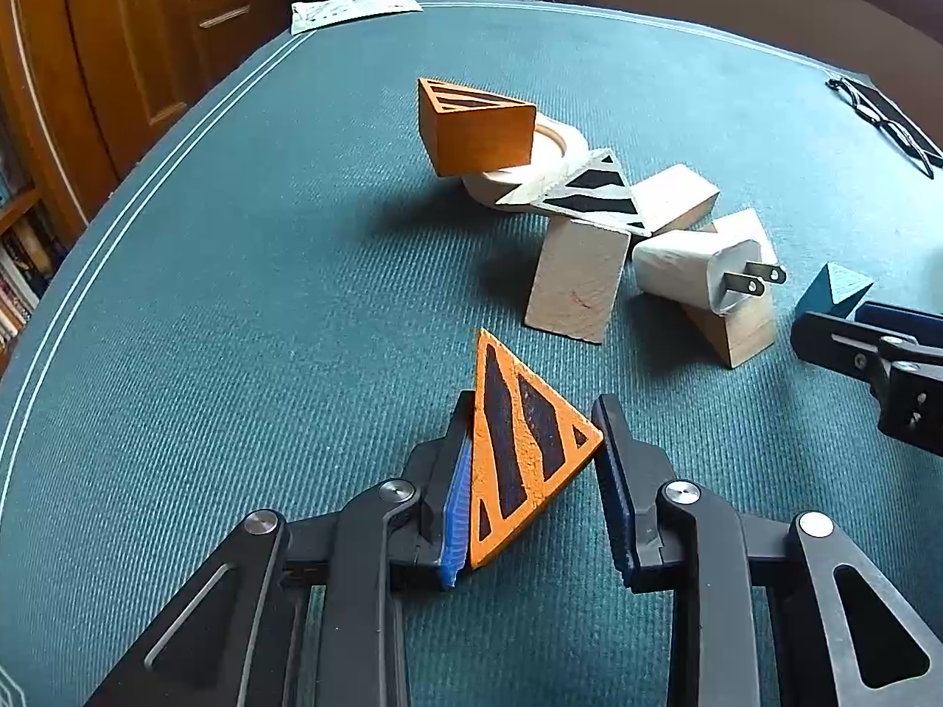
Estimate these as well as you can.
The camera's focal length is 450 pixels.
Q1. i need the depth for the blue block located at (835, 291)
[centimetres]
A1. 15.0 cm or so.

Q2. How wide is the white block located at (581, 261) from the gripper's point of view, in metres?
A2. 0.029 m or so.

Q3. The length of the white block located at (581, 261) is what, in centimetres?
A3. Probably 4.1 cm.

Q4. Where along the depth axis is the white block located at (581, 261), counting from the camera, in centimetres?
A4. It's 15.9 cm away.

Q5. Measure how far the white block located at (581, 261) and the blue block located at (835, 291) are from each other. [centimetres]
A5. Estimated: 10.2 cm.

